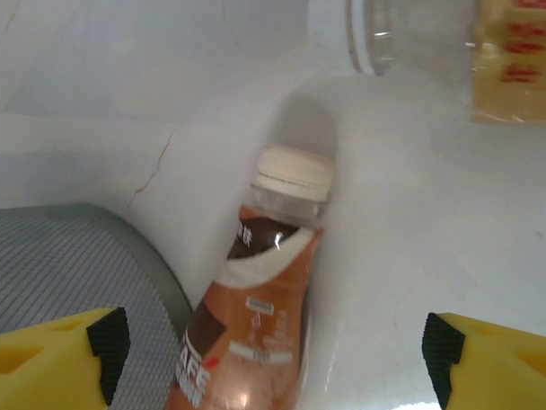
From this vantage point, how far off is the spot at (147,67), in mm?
201 millimeters
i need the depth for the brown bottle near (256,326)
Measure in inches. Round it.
5 inches
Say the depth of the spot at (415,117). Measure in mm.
140 millimeters
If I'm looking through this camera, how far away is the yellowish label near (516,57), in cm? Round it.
8 centimeters
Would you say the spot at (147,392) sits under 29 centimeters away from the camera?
yes
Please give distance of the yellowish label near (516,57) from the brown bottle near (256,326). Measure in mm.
118 millimeters
